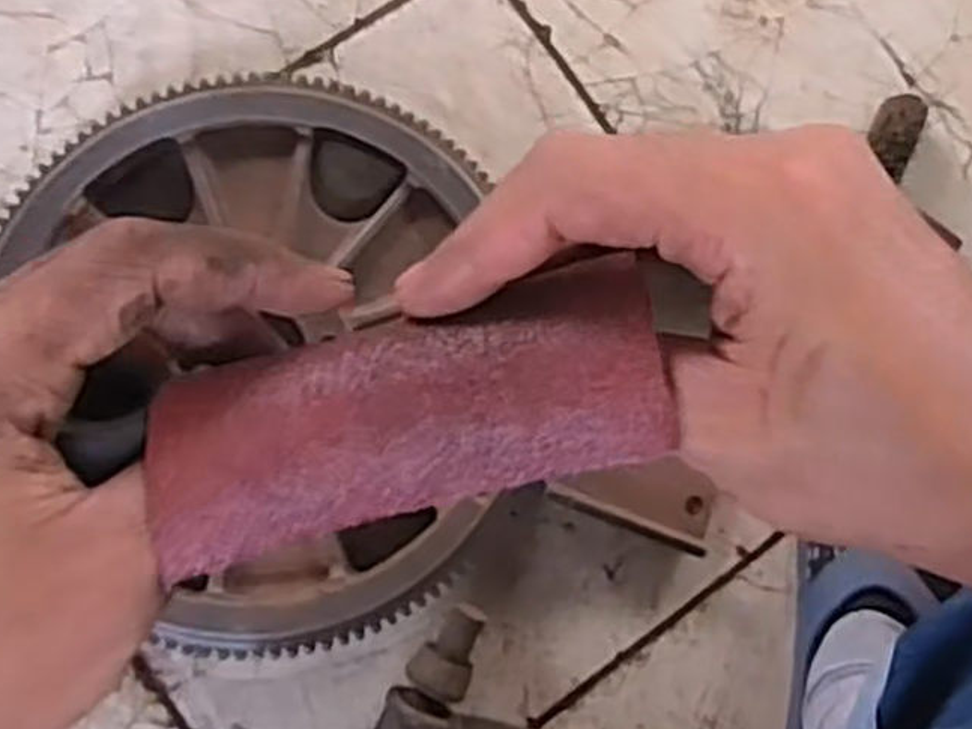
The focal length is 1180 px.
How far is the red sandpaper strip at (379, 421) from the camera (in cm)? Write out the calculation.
Opposite edges: (144, 484), (665, 347)
Physical span ~ 10.3 cm
Span in the image = sqrt((665 - 144)**2 + (484 - 347)**2) = 539 px
Depth = focal length * physical span / span in the image = 1180 * 10.3 / 539 = 22.5 cm
